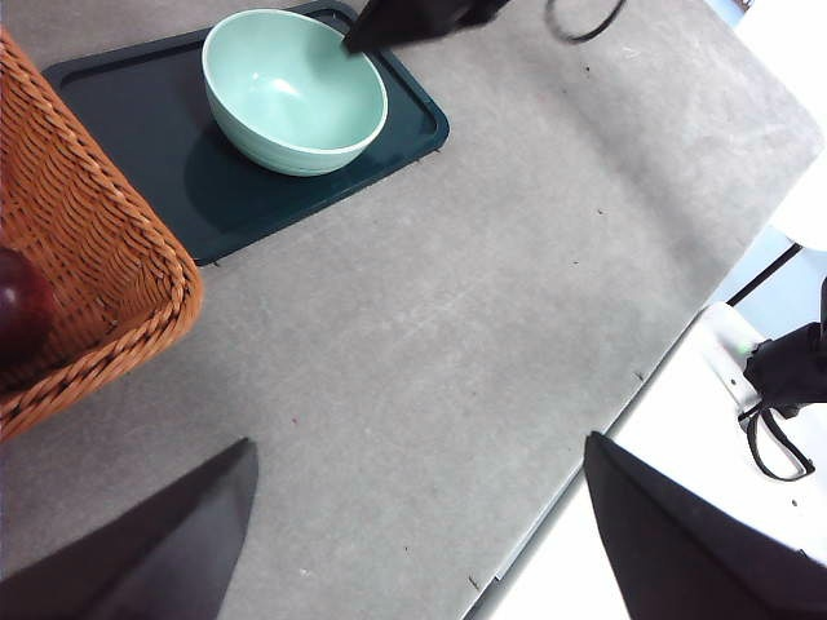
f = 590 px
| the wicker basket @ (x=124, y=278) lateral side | left |
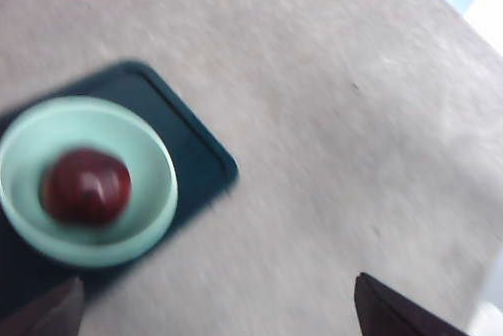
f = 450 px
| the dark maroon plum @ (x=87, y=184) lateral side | left |
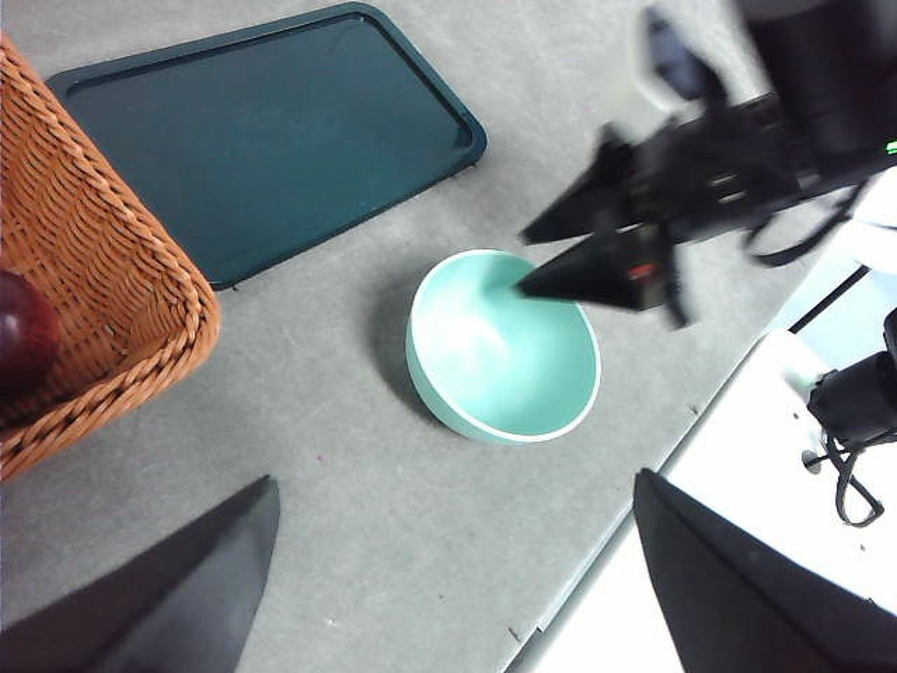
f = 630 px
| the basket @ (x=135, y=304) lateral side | left |
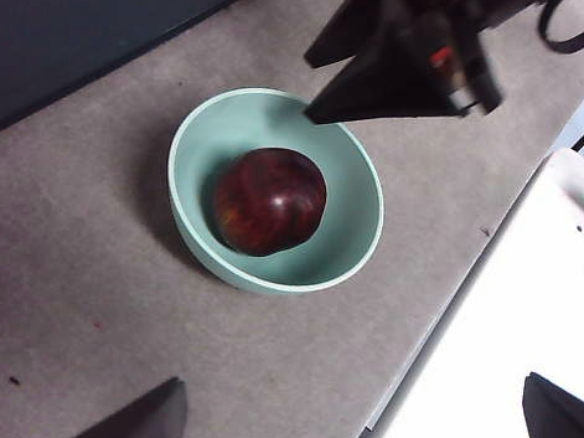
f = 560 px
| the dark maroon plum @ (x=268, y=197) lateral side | left |
